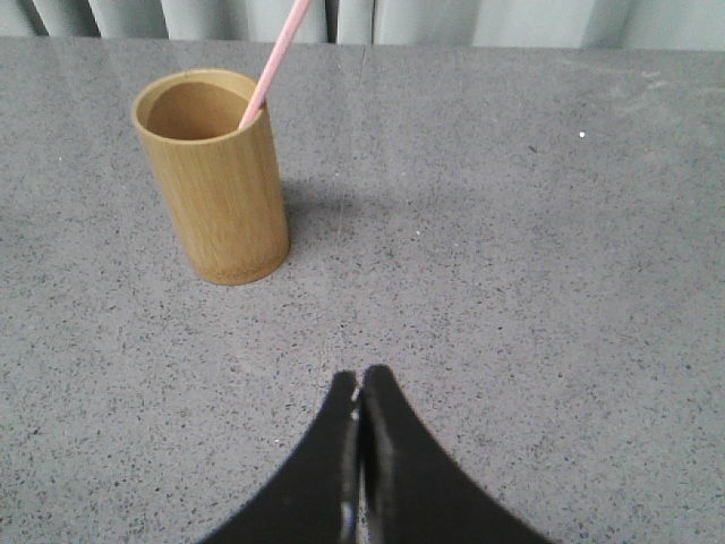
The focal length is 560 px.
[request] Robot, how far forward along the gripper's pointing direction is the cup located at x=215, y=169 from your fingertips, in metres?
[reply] About 0.223 metres.
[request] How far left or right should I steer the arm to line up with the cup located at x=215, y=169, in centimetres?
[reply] Roughly 8.8 centimetres left for the cup located at x=215, y=169.
